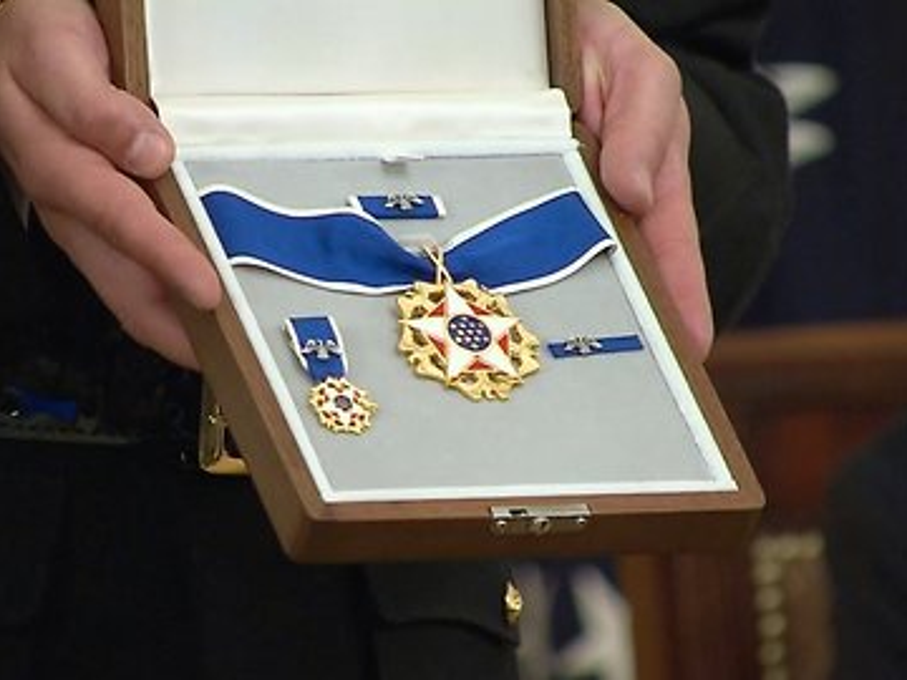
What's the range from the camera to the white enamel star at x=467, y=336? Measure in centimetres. Around 189.3 cm.
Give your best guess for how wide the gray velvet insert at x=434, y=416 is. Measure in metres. Around 0.143 m.
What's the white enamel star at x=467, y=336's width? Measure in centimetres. Around 4.0 cm.
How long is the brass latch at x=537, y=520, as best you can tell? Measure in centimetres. Around 3.8 cm.
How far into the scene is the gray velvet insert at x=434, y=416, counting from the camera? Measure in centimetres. Around 186.7 cm.
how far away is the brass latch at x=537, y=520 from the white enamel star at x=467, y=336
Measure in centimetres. Around 10.5 cm.
